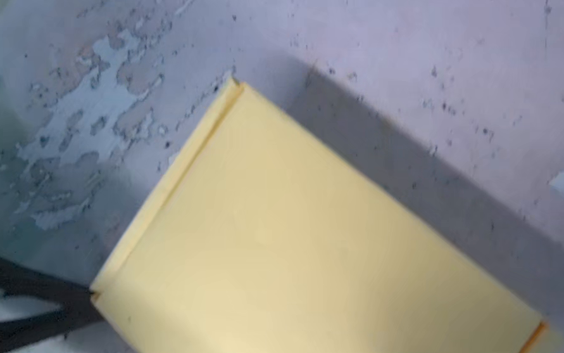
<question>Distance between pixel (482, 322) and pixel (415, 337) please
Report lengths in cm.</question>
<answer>2.4 centimeters.</answer>
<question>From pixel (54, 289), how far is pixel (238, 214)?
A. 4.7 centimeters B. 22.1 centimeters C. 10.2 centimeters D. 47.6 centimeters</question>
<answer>C</answer>
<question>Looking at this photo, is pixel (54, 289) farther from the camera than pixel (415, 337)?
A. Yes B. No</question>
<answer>A</answer>
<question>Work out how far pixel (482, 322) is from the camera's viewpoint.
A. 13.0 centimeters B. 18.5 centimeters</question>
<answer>A</answer>
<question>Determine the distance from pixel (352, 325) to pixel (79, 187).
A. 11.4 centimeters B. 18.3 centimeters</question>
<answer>B</answer>
